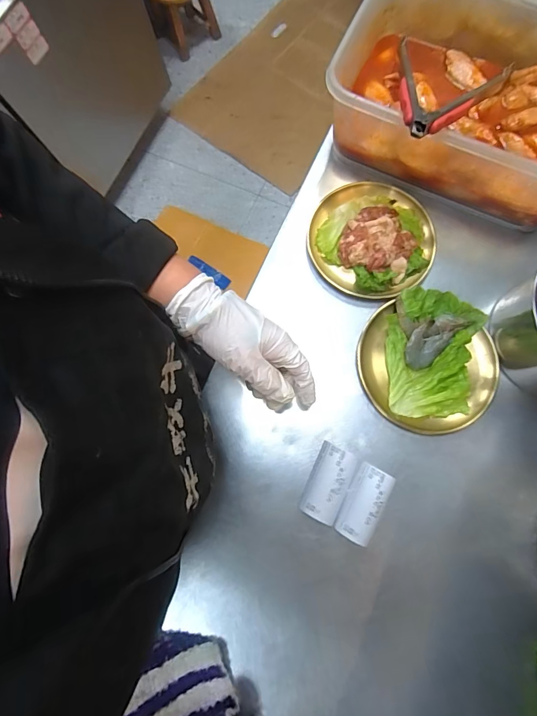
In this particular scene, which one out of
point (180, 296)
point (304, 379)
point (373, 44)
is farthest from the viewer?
point (373, 44)

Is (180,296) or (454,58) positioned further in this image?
(454,58)

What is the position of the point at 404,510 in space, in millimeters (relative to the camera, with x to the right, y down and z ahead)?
(154, 167, 456)

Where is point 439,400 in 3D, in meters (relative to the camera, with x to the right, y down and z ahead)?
(0.202, 0.047, 0.462)

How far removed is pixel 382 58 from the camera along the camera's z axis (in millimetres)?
517

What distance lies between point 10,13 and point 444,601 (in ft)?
4.10

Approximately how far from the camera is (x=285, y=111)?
1.40m

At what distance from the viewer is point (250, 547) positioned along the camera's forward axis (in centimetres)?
46.0

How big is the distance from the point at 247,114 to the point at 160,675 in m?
1.59

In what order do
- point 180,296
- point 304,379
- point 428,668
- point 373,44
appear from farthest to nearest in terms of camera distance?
point 373,44
point 428,668
point 304,379
point 180,296

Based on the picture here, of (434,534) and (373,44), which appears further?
(373,44)

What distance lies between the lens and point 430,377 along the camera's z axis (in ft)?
1.54

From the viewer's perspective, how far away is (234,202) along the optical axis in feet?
4.60

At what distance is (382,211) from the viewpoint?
49.0cm

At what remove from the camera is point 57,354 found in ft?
0.63

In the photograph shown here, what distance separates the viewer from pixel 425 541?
0.45m

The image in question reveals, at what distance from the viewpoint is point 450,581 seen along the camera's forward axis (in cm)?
44.5

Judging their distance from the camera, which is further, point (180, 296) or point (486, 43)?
point (486, 43)

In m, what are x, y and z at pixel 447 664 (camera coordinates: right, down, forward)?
(0.183, 0.308, 0.430)

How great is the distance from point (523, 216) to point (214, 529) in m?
0.53

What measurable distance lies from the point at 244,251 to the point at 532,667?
1.22 m

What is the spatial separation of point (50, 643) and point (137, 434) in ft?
0.28

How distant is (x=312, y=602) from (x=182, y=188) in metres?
1.38
